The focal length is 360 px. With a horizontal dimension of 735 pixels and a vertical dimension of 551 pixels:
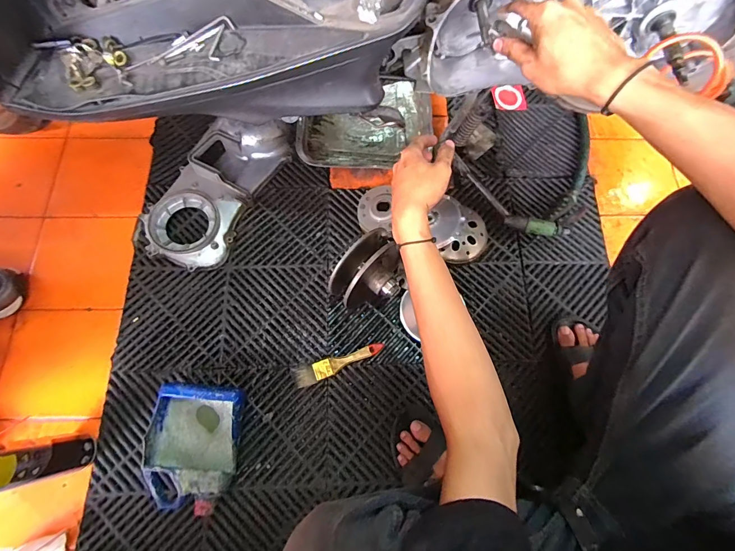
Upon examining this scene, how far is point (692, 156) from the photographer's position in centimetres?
30.2

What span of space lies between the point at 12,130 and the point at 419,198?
88.6cm

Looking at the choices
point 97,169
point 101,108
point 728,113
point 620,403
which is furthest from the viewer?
point 97,169

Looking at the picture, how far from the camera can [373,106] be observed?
0.54 meters

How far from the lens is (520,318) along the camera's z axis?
717 millimetres

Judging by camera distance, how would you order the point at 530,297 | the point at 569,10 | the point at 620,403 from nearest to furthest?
the point at 569,10 < the point at 620,403 < the point at 530,297

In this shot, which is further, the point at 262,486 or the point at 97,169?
the point at 97,169

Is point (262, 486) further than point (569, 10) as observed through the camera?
Yes

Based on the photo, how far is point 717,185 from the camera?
0.30m

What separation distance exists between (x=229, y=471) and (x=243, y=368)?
0.563 ft

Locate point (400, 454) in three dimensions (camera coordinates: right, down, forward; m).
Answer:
(0.057, 0.311, 0.621)

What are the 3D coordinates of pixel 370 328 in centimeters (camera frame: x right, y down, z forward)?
(0.6, 10.5, 71.1)

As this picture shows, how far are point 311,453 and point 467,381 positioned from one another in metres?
0.40

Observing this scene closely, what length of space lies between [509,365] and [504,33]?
1.787 ft

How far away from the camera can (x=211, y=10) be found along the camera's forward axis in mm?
503

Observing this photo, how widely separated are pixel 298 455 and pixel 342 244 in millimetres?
409

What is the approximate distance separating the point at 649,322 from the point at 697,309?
42mm

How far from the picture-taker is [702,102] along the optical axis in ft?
0.96

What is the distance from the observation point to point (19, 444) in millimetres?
502

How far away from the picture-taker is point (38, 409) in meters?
0.64

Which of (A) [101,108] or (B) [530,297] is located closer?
(A) [101,108]

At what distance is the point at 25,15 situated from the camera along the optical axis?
497 mm

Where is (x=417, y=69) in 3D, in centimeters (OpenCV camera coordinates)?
(8.1, -33.0, 57.4)
